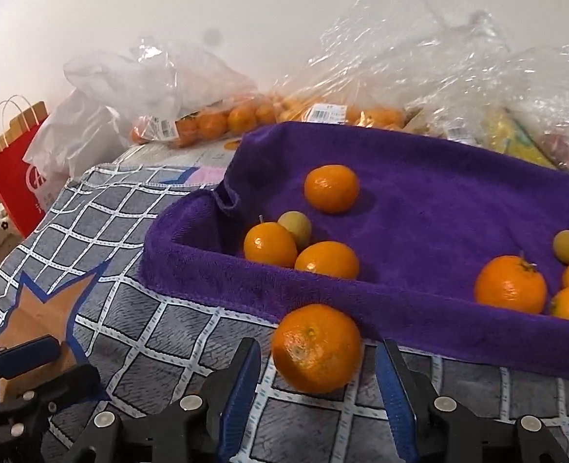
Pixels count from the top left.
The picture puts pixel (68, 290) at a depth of 7.7 inches.
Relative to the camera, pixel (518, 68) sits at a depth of 8.8 inches.
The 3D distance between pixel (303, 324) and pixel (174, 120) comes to 12.7 inches.
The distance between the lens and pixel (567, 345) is 3.8 inches.
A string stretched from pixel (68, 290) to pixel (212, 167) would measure 7.7 inches.
